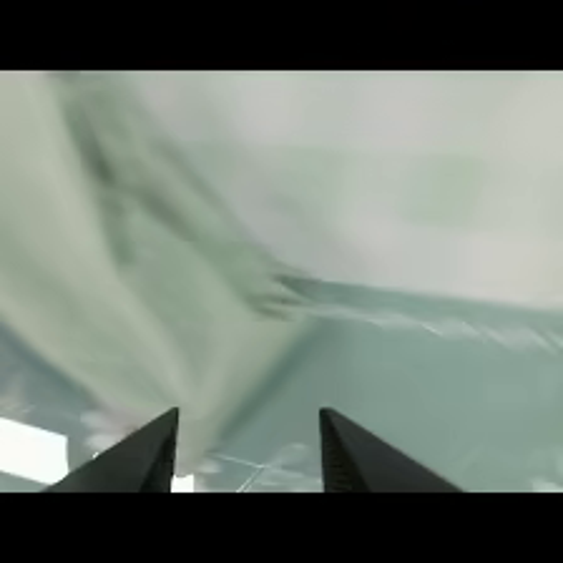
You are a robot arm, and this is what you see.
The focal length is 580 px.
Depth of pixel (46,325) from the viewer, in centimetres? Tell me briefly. The camera sees pixel (46,325) at a depth of 46.5 cm.
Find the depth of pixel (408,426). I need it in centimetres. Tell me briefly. From the lens, pixel (408,426) is about 35.6 cm away.
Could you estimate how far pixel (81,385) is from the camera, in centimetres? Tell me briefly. Pixel (81,385) lies at roughly 46.4 cm from the camera.
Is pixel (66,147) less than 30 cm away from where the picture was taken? No
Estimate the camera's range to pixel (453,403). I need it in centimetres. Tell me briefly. The distance between the lens and pixel (453,403) is 34.2 cm.
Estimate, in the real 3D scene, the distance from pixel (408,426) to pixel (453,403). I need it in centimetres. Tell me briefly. distance from pixel (408,426) to pixel (453,403) is roughly 3.1 cm
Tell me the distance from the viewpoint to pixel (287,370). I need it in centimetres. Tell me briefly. The camera depth at pixel (287,370) is 38.2 cm.
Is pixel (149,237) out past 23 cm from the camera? Yes
